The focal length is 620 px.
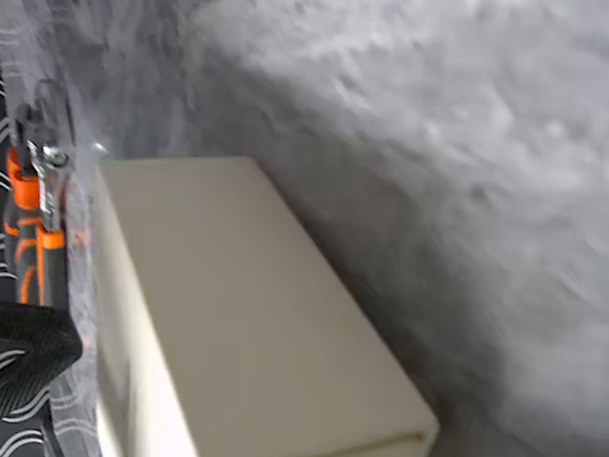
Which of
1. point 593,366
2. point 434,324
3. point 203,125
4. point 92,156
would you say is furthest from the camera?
point 92,156

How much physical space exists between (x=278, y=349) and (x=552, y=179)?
0.145 feet

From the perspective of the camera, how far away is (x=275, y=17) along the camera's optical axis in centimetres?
12.8

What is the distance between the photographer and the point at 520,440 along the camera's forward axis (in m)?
0.085

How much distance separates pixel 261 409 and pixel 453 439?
0.109ft

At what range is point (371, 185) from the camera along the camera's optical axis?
108mm

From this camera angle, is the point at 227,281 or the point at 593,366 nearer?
the point at 593,366

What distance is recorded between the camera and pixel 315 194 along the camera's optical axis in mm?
123

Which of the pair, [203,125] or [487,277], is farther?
[203,125]

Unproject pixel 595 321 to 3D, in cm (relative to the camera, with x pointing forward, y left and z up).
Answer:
(7.5, -3.5, -1.1)

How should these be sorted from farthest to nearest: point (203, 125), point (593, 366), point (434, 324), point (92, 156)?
point (92, 156)
point (203, 125)
point (434, 324)
point (593, 366)

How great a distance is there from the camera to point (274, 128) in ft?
0.440

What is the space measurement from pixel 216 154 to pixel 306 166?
43mm

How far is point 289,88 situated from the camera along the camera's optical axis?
0.416 feet

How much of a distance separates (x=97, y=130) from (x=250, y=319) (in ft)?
0.605

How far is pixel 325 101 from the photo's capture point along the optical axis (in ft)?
0.383

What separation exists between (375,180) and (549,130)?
0.034 m

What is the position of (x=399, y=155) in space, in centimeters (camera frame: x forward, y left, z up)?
(10.1, -1.5, 1.0)

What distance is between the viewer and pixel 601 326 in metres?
0.074

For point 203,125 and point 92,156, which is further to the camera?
point 92,156

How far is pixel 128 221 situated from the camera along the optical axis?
0.381 feet

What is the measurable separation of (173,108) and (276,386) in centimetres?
11.3

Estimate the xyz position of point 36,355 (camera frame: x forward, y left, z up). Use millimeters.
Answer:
(196, 88, -39)
